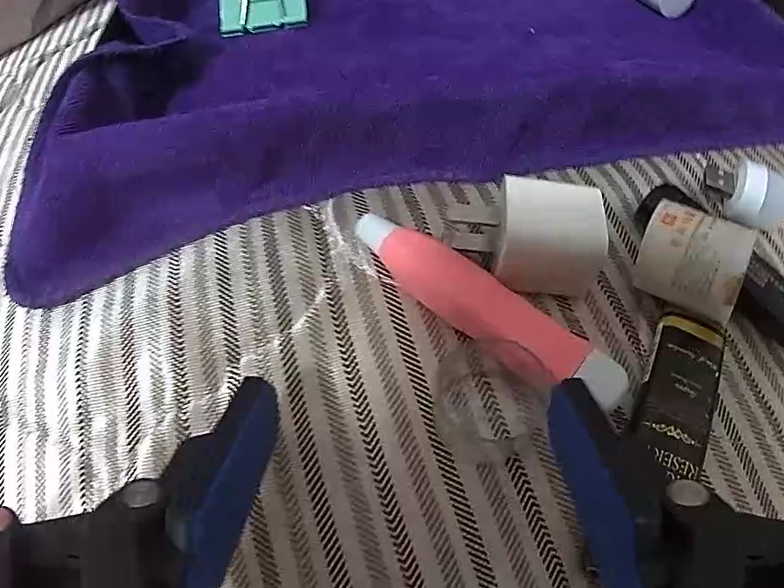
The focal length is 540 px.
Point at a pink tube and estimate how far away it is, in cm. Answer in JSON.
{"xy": [475, 300], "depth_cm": 13.9}
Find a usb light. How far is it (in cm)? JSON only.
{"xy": [758, 191], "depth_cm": 16.0}
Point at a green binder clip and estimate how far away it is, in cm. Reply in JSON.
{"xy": [263, 3], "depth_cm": 22.8}
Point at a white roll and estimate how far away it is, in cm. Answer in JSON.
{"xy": [549, 239], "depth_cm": 13.6}
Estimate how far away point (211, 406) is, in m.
0.13
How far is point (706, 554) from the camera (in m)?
0.06
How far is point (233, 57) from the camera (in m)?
0.22
